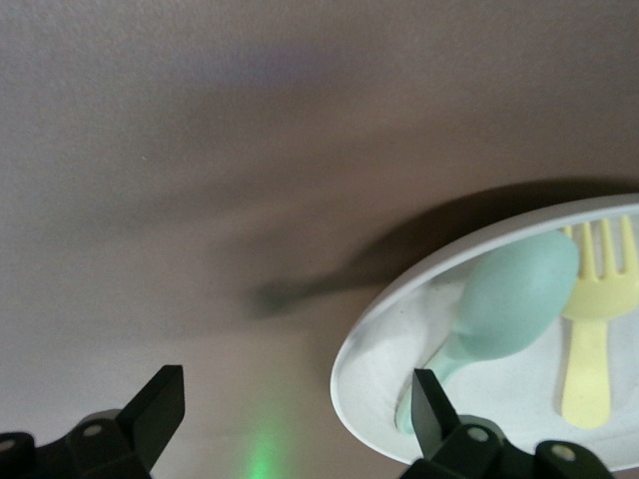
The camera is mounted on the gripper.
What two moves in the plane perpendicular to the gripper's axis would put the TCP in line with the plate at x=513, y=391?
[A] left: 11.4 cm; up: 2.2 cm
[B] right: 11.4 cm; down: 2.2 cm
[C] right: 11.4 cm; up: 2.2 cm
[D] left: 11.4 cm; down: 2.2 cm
[B]
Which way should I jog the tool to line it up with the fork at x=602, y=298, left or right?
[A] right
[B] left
[A]
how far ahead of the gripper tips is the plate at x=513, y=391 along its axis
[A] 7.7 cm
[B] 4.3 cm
[B]
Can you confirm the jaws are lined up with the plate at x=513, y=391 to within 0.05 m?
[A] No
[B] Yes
[A]
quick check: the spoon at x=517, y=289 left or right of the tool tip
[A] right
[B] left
[A]
